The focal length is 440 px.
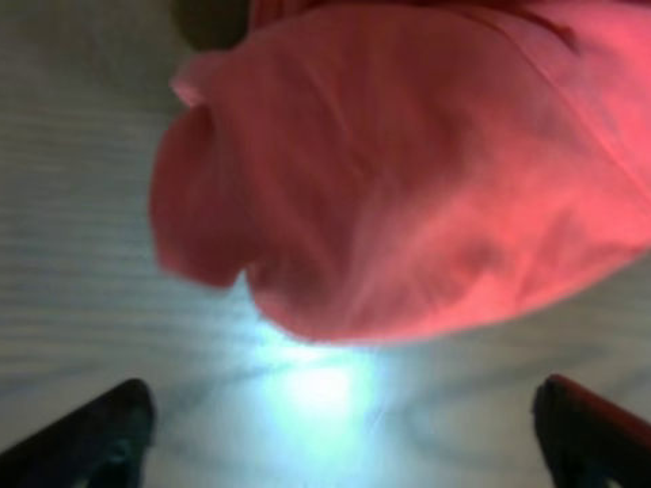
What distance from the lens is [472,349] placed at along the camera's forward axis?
194 mm

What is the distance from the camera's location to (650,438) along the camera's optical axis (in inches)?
2.51

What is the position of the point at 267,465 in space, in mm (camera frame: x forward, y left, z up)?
(207, 27, -104)

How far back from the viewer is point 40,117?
5.82 inches

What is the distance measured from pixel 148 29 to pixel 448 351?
6.63 inches

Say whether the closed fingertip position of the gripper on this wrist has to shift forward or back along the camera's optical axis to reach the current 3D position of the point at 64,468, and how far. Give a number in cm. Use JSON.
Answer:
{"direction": "back", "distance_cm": 2.7}

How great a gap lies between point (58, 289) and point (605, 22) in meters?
0.22

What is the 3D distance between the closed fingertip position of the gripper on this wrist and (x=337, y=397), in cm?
10.7

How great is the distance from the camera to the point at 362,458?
0.690 ft

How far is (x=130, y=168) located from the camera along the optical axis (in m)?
0.16

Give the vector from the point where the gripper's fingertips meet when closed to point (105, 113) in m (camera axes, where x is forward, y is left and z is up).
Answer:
(0.054, 0.076, 0.077)

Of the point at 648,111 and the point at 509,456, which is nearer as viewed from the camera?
the point at 648,111

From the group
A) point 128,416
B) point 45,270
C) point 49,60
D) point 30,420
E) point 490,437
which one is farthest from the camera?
point 490,437

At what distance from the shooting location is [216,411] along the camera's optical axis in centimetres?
19.4

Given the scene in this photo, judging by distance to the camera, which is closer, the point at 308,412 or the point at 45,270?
the point at 45,270

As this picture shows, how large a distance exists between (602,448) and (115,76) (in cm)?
16.2

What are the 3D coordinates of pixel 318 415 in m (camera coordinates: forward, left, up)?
(0.199, 0.003, -0.078)

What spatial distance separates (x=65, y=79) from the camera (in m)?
0.14

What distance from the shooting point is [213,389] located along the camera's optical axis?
190mm

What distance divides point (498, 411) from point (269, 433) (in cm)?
10.9

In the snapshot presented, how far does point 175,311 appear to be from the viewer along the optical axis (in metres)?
0.18

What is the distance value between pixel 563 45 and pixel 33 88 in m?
0.18

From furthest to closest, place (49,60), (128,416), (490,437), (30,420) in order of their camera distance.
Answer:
1. (490,437)
2. (30,420)
3. (49,60)
4. (128,416)

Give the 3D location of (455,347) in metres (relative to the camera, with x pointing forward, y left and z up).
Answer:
(0.193, -0.057, -0.046)

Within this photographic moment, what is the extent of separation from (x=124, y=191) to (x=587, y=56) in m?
0.17

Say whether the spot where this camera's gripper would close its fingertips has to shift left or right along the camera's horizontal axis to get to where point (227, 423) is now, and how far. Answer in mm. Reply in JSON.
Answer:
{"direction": "left", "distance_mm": 47}

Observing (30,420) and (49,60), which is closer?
(49,60)
